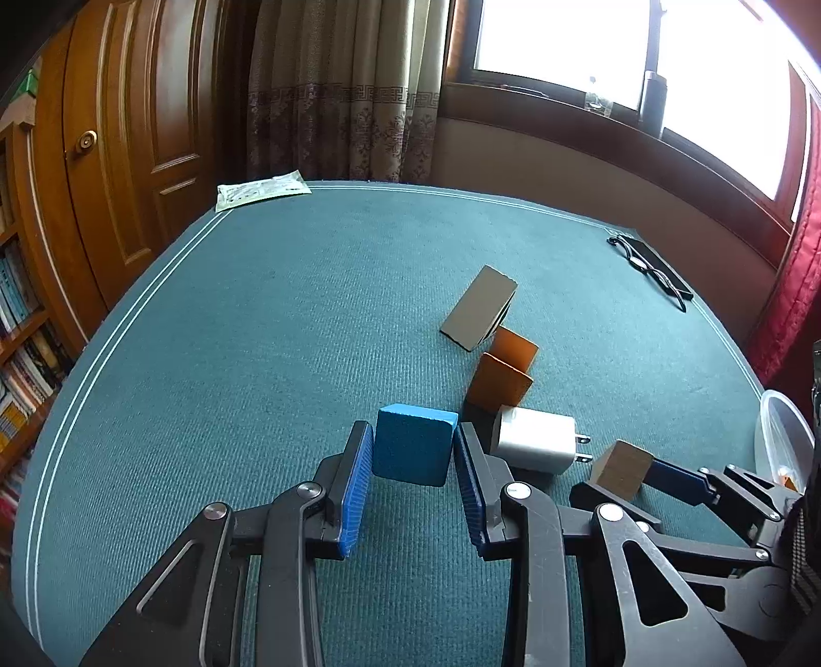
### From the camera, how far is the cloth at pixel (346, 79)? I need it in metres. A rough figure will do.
The camera is 0.62 m from the cloth at pixel (346, 79).

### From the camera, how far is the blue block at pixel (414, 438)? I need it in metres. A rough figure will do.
The camera is 0.11 m from the blue block at pixel (414, 438).

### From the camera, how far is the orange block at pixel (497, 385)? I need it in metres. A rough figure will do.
The camera is 0.16 m from the orange block at pixel (497, 385).

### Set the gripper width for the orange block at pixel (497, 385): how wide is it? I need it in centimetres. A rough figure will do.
I'd say 3 cm.

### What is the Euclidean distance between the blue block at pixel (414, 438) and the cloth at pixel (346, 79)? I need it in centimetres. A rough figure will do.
About 94 cm, straight-line.

